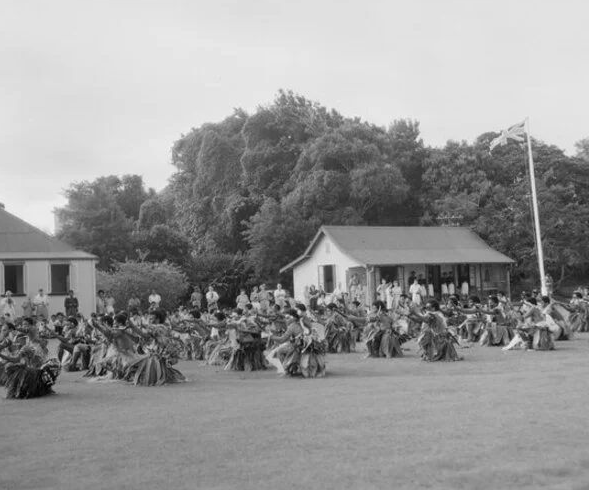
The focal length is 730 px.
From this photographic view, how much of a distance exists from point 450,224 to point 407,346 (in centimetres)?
646

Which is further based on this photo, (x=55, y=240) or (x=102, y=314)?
(x=102, y=314)

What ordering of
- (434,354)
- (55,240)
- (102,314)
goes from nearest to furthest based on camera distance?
(55,240) < (102,314) < (434,354)

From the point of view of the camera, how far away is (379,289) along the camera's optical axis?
7.40m

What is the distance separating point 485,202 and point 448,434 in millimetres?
1986

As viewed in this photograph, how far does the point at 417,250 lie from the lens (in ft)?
20.4

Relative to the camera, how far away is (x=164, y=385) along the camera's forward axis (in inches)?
322

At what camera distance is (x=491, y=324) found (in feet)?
36.7

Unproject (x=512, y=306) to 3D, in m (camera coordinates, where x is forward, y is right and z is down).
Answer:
(8.24, 2.41, 0.68)

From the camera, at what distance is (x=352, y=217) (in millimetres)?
5831

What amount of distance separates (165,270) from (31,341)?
7.15ft

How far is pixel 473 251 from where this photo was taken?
6256 mm

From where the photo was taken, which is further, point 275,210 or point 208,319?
point 208,319

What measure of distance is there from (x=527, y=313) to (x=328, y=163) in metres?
3.75

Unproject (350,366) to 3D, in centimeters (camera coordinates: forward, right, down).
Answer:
(1009, 76, 166)

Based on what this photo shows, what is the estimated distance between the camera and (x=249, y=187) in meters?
5.75

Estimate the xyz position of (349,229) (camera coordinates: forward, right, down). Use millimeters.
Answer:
(5872, 437, -124)

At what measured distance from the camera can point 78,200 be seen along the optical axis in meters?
5.18

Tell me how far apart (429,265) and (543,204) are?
3.61ft

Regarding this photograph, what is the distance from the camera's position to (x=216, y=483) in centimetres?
460

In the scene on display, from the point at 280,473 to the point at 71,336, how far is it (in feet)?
11.6

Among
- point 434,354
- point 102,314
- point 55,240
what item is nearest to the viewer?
point 55,240

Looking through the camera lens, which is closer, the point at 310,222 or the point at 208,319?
the point at 310,222
